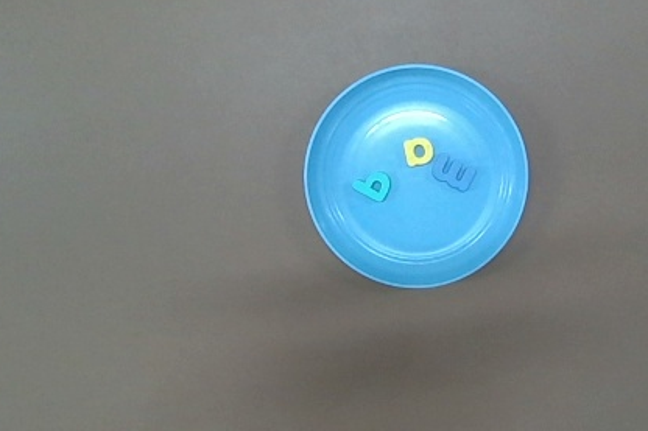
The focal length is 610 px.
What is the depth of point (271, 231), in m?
0.564
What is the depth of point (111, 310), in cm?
57.7
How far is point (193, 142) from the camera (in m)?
0.550
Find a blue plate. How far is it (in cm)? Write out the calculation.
Position in the image: (416, 168)
Opposite edges: (304, 175), (527, 175)
Size in the image = 527 - 304 = 223 px
Real size: about 19.6 cm
Depth = focal length * real size / size in the image = 610 * 19.6 / 223 = 53.6 cm
